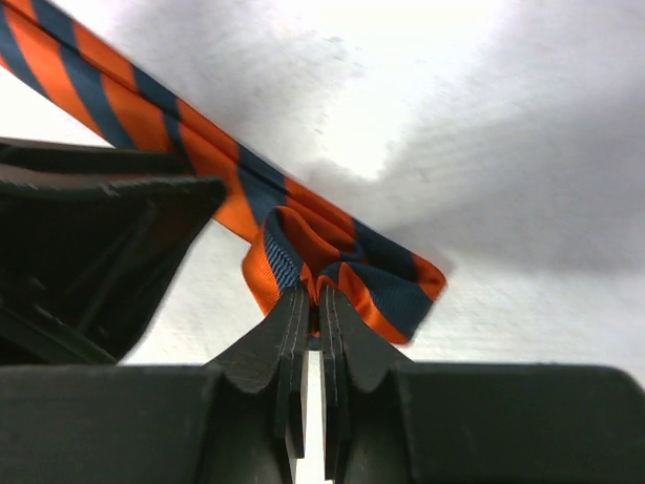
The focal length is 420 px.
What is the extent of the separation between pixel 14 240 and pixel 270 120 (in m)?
0.096

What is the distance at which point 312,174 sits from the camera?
168 mm

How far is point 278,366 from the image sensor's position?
0.076 metres

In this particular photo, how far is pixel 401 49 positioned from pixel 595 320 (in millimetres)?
116

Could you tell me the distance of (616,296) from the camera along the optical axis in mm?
141

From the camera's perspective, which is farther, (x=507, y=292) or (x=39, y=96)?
(x=39, y=96)

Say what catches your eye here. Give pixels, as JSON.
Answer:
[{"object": "striped tie", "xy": [387, 289]}]

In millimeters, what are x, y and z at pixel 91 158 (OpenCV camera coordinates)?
(-88, -32, 156)

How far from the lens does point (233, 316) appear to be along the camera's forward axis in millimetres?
235

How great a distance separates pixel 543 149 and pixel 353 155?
2.51 inches

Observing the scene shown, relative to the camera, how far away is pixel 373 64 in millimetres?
137

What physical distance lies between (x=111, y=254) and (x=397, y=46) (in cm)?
11.4

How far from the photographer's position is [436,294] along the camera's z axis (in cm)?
16.4

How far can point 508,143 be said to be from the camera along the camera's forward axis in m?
0.132

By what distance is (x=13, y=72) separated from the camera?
0.655 feet

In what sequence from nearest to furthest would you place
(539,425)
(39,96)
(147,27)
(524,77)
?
(539,425)
(524,77)
(147,27)
(39,96)

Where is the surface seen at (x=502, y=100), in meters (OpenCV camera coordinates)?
(0.055, -0.044, 0.127)

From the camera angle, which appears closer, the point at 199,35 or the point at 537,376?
the point at 537,376
